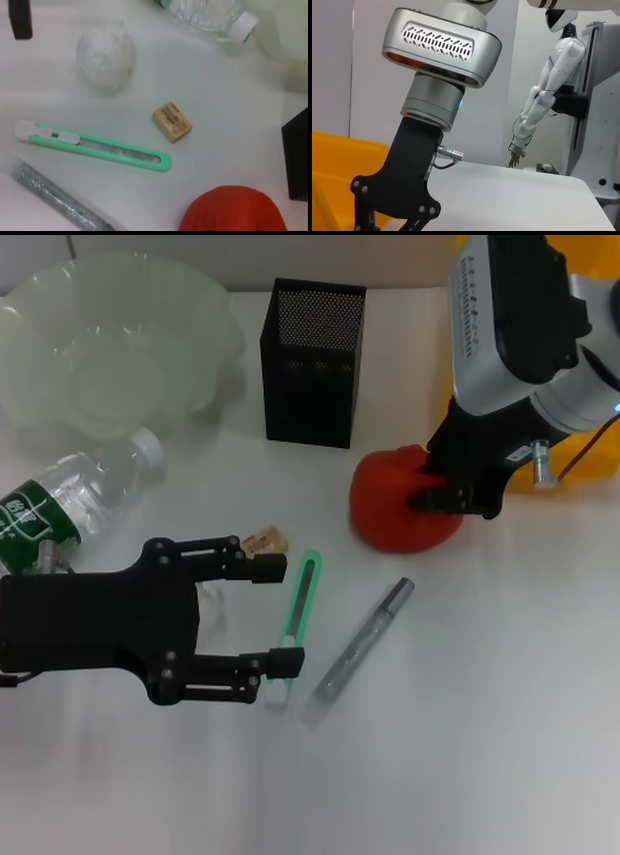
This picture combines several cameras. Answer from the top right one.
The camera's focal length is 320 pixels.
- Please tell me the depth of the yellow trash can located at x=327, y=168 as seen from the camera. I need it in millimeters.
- 487mm
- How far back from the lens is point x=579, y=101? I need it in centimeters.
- 195.5cm
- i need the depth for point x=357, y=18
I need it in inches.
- 31.8in
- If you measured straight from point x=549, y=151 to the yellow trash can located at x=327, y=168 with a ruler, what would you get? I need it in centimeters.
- 227.7cm
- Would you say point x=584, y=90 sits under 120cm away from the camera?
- no
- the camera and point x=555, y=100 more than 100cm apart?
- yes
